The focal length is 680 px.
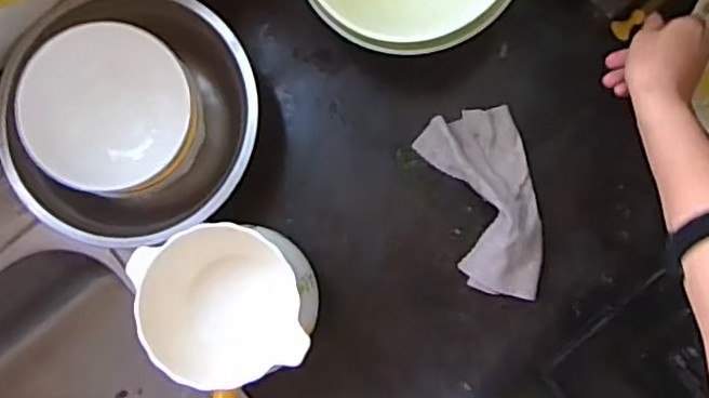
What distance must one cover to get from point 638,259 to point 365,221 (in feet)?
0.844

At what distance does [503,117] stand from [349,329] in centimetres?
24.8

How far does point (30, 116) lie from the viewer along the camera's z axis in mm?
554

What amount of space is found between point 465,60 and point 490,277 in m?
0.210

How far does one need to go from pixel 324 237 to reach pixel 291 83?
0.510ft

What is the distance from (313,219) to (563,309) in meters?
0.249

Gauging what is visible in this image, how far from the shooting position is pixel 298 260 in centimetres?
59.9

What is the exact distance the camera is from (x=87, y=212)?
62.5 centimetres

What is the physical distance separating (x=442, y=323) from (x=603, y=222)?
0.181 metres

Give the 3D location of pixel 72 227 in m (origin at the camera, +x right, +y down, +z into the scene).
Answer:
(-0.262, 0.027, 0.628)

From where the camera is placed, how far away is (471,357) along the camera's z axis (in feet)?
2.062

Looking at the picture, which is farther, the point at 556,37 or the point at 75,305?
the point at 75,305

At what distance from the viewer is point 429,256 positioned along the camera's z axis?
64.3cm

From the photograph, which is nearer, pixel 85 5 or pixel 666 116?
pixel 666 116

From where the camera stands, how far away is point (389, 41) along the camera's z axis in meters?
0.583

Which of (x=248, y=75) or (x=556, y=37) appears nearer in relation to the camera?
(x=248, y=75)

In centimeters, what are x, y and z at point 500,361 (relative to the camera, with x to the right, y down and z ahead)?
(13.7, 15.2, 63.2)

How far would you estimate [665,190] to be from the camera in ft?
1.587

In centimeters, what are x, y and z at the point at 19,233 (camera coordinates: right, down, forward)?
(-34.2, 3.5, 69.1)

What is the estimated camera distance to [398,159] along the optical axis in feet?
2.145

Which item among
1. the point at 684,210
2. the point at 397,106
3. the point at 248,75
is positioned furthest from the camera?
the point at 397,106

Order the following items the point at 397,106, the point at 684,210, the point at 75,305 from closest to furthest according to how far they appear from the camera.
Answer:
1. the point at 684,210
2. the point at 397,106
3. the point at 75,305

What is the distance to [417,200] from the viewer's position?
64.7cm
